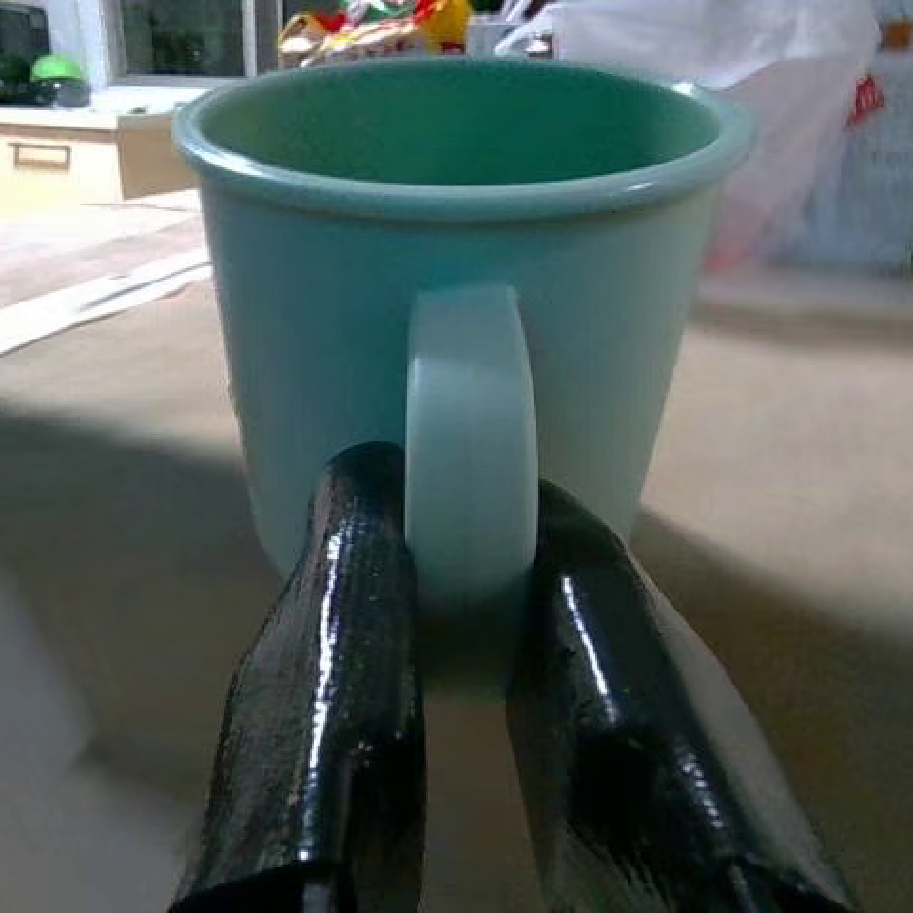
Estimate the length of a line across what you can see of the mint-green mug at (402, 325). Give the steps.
Real size ≈ 7.0 cm
Edge pixels: (217, 295), (669, 369)
Apparent size = √((669 - 217)² + (369 - 295)²) = 458 px
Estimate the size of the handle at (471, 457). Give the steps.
Real size ≈ 4.1 cm
Edge pixels: (471, 288), (471, 685)
Apparent size = 685 - 288 = 397 px
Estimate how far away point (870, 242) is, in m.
0.409
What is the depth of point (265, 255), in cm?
9.7
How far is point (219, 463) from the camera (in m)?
0.183
